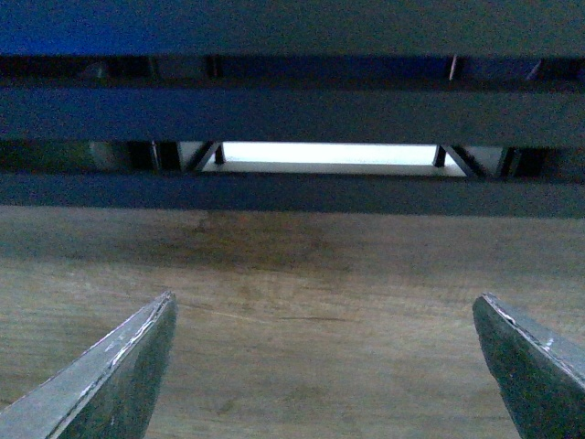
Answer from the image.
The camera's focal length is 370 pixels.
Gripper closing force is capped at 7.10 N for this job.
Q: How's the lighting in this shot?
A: Dim, with one bright white strip
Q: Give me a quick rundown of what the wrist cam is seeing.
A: Several dark blue-grey horizontal bars or slats run across the upper part of the view, with a bright white strip showing through one of the gaps. Below them is a plain brownish wood-grain surface. Two dark, textured gripper fingers poke in from the lower left and lower right, with nothing between them.
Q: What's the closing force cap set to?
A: The closing force is capped at 7.10 N.
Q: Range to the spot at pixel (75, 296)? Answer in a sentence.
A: The spot at pixel (75, 296) lies at roughly 263 millimetres from the camera.
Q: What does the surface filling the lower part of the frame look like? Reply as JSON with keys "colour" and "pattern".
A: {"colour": "greyish brown", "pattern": "wood grain"}
